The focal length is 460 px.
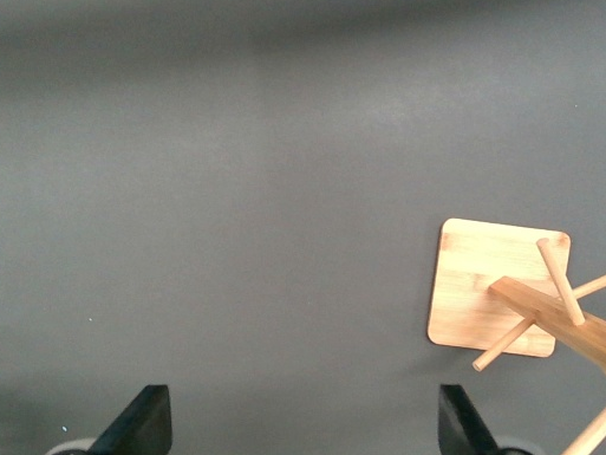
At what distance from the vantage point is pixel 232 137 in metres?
0.594

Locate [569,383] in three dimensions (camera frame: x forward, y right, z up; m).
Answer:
(0.562, 0.343, -0.201)

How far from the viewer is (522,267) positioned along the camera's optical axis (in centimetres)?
55.5

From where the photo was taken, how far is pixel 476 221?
559 millimetres

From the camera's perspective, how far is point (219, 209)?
0.598m

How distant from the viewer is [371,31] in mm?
573

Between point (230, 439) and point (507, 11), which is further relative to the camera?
point (230, 439)

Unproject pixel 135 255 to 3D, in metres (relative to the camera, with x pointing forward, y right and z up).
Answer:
(0.610, -0.220, -0.038)

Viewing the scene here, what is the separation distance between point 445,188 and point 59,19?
1.783ft

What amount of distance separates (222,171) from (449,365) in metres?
0.384

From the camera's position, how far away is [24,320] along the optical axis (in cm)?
62.7

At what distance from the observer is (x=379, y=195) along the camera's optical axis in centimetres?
57.8

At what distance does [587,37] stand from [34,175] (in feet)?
2.388

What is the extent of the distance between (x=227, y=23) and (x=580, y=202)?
501 mm

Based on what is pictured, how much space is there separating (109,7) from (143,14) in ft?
0.151

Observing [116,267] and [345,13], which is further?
[116,267]

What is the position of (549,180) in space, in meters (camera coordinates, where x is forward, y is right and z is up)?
(0.557, 0.310, 0.059)

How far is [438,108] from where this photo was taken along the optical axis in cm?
56.8

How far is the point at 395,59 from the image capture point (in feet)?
1.875

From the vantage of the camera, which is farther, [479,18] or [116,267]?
[116,267]

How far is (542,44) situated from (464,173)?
18.5cm
